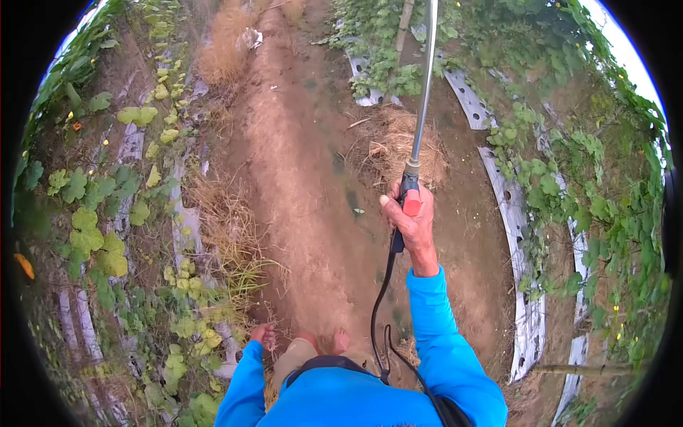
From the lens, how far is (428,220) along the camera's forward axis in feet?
1.004

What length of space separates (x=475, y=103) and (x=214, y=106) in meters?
3.195

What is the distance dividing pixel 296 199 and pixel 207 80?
2565 millimetres

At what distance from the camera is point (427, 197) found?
0.305m

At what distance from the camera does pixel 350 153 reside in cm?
187.2

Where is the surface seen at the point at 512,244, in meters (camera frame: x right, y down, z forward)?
(1.577, 0.202, 1.620)

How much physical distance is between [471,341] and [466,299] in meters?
0.360

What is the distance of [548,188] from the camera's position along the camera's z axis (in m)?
1.141

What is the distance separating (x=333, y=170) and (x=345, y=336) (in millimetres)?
1315

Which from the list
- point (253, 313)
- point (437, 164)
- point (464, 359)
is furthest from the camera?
point (437, 164)

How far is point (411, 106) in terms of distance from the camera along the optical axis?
2.142m

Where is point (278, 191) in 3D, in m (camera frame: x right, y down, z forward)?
(-0.500, -0.232, 1.549)

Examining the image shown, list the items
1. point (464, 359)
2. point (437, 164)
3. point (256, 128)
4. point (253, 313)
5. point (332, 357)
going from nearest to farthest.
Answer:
1. point (464, 359)
2. point (332, 357)
3. point (253, 313)
4. point (437, 164)
5. point (256, 128)

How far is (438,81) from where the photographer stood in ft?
7.672

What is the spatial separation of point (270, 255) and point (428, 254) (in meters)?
1.323

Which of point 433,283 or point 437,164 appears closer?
point 433,283

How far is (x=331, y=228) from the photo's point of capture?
1678 mm

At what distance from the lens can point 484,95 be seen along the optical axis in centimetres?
216.3

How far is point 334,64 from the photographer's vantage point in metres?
2.353

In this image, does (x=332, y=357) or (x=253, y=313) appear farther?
(x=253, y=313)

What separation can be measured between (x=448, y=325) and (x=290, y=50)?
360.7 cm

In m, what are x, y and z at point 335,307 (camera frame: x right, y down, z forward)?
(-0.067, 0.538, 1.324)

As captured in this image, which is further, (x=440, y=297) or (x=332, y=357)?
(x=332, y=357)
